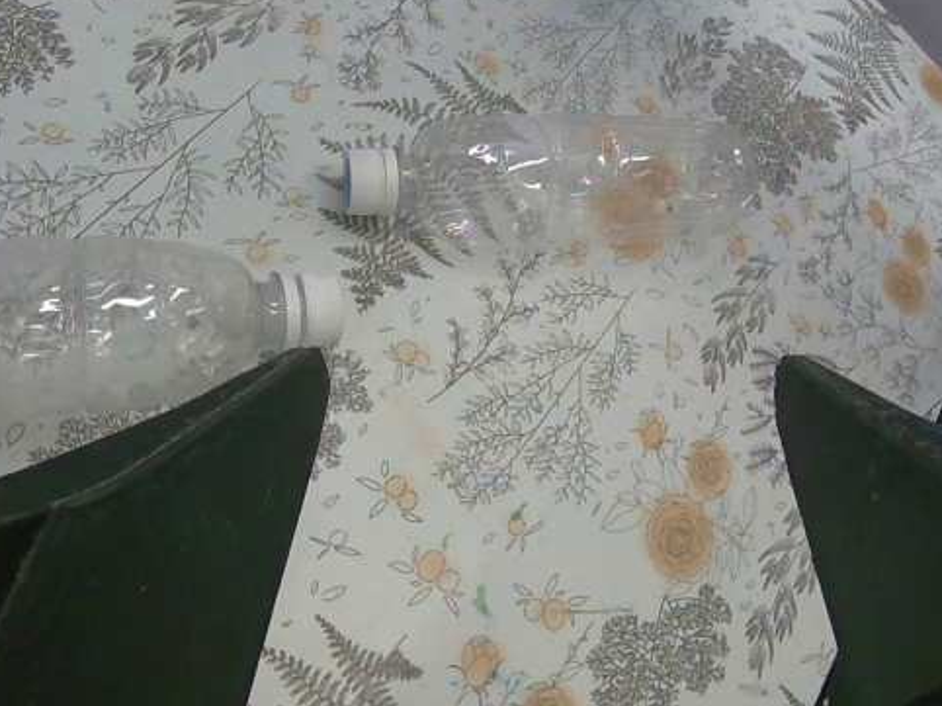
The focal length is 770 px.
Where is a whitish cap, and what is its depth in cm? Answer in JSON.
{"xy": [372, 176], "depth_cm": 33.9}
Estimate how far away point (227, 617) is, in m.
0.108
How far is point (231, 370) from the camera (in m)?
0.297
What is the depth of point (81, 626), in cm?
7.5
